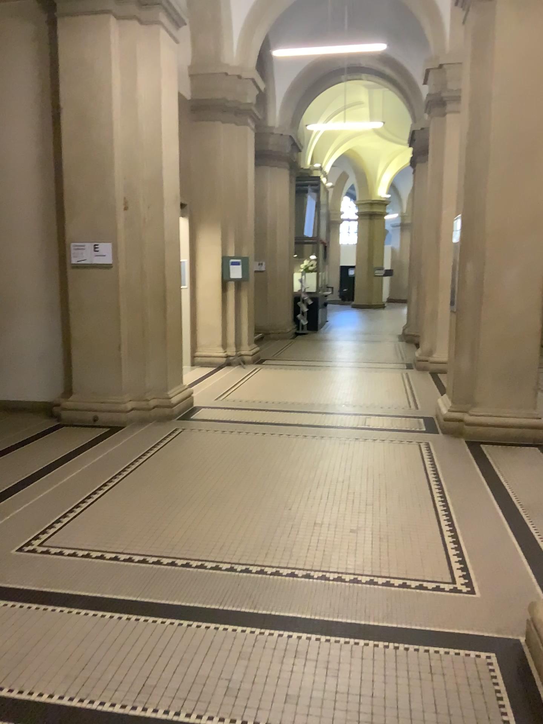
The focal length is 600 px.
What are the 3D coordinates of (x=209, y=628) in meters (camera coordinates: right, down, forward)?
(-0.26, 1.16, 2.56)

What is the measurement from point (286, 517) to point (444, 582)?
1.09m

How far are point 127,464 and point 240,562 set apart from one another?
183 centimetres

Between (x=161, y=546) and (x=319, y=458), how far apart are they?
185 cm

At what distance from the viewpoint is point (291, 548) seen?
10.8 ft

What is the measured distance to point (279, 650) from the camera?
241cm

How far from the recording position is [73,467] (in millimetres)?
4574

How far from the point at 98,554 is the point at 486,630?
6.36 ft

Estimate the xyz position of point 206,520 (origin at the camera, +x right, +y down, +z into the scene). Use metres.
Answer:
(-0.39, 1.01, 3.66)

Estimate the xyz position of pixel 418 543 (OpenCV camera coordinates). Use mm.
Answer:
(833, 1062, 3381)

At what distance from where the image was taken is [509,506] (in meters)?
3.92

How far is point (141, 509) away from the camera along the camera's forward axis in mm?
3816

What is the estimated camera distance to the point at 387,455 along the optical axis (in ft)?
16.1

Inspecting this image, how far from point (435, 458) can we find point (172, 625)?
2.87 m

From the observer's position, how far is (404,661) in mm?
2352

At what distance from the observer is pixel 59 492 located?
13.4 ft

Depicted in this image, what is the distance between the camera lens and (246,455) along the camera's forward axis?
4941 millimetres

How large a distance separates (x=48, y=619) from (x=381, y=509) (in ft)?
6.86
